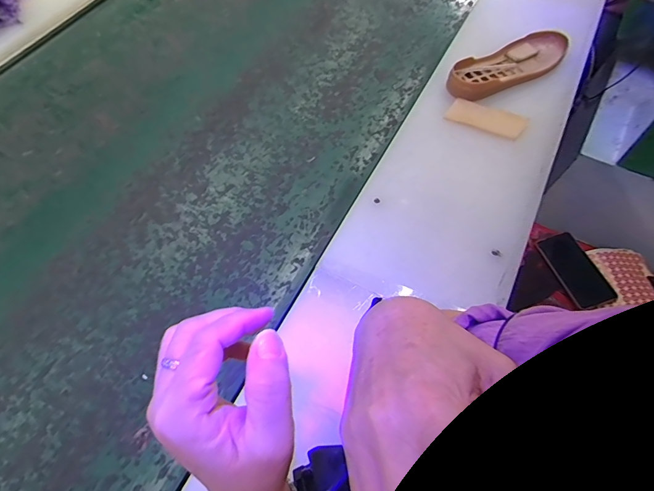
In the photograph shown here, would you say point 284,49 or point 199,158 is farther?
point 284,49

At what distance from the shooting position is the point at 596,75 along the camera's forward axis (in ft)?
3.46

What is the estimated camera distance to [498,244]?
0.54 m

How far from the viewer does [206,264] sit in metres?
0.60

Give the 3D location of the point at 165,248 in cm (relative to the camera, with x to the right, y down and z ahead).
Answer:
(-25.8, 0.5, 62.0)

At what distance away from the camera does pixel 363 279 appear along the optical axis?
0.53 meters

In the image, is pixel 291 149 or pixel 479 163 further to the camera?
pixel 291 149

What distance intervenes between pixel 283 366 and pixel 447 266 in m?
0.39

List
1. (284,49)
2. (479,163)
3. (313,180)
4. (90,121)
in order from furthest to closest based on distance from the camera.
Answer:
1. (284,49)
2. (90,121)
3. (313,180)
4. (479,163)

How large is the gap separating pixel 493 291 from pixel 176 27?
2.953 feet

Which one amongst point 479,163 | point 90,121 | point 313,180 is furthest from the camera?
point 90,121

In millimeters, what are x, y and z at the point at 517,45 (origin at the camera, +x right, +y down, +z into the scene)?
(361, -378, 734)

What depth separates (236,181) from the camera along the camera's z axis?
685 millimetres

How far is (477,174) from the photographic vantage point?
1.973ft

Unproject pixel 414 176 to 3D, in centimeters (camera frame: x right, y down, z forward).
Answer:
(13.7, -10.7, 60.3)

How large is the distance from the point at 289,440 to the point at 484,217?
478 millimetres

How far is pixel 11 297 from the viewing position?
0.58 m

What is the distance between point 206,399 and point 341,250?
0.37 metres

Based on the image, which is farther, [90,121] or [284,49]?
[284,49]

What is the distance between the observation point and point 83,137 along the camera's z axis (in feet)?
2.43

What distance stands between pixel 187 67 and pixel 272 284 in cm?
54.3

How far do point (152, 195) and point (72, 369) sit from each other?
294 millimetres

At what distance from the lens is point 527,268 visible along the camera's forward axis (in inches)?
32.57
